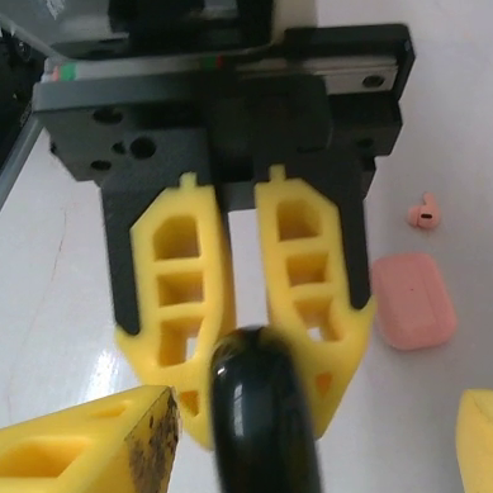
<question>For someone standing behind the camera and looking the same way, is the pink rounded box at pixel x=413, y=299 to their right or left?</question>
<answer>right</answer>
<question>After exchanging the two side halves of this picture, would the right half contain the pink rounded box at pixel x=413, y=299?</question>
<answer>no</answer>
